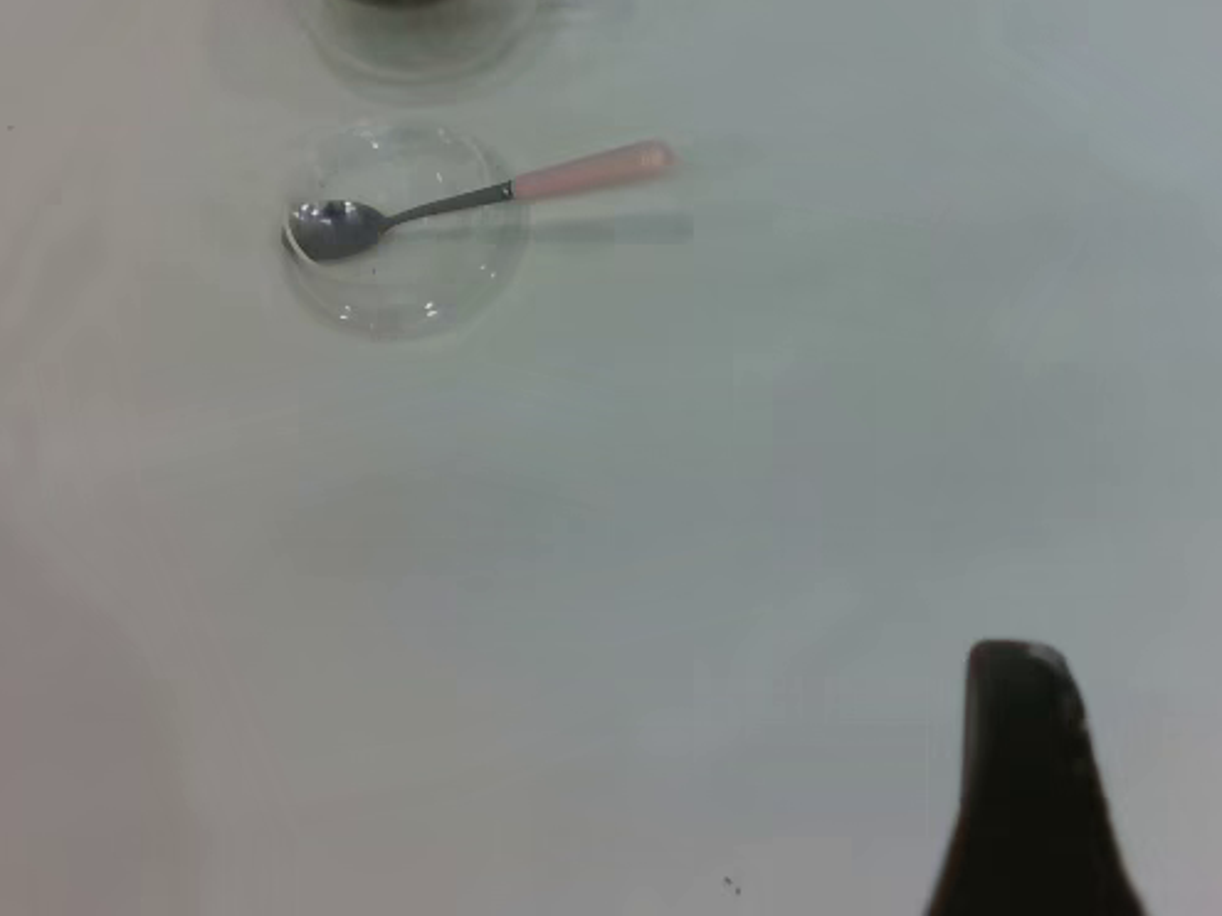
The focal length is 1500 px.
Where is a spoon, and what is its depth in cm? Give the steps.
Pixel: (332, 230)
Endpoints: (291, 237), (665, 169)
Span in the image = sqrt((665 - 291)**2 + (237 - 169)**2) = 380 px
Physical span ~ 13.9 cm
Distance from the camera = focal length * physical span / span in the image = 1500 * 13.9 / 380 = 54.9 cm
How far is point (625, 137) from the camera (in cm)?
57.1
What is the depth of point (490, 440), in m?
0.51
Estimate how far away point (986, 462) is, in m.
0.50
